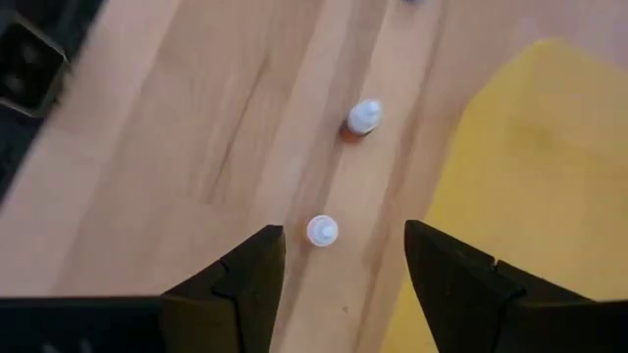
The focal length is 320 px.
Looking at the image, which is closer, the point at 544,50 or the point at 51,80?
the point at 51,80

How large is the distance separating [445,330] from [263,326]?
1.79 inches

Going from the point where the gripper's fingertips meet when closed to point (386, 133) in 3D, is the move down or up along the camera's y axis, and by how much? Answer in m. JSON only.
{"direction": "up", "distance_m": 0.049}

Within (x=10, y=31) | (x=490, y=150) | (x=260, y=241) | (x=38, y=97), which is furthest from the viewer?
(x=490, y=150)

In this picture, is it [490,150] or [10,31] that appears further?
[490,150]

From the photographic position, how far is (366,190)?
211mm

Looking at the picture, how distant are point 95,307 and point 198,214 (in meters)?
0.165

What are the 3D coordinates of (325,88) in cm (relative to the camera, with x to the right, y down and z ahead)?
(0.7, -6.1, 21.6)

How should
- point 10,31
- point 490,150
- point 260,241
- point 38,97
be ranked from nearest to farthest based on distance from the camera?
point 260,241
point 10,31
point 38,97
point 490,150

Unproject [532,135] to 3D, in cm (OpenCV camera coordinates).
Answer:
(16.2, -3.2, 23.5)

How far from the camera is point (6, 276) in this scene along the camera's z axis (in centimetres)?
17.2

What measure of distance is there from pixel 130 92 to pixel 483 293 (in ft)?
0.700

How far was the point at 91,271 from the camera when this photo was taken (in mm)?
179

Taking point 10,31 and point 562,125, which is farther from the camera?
point 562,125

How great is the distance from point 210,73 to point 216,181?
7.2 centimetres

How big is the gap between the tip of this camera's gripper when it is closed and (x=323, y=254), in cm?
9.6

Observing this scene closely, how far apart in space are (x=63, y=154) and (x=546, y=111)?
0.332 m

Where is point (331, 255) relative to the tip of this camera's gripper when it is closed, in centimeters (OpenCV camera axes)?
(-0.1, 3.1, 9.2)

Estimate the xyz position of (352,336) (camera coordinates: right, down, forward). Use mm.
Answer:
(23, 99, 196)

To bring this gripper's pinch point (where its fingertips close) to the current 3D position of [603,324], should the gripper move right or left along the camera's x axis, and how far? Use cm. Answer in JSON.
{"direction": "right", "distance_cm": 2.7}

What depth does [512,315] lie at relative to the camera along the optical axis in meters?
0.056

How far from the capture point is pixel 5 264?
0.173m

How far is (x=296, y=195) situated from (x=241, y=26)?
120mm

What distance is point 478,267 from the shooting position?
7.0 centimetres

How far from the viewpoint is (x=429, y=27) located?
235 millimetres

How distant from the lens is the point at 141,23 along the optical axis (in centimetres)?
20.4

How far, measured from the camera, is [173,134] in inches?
7.73
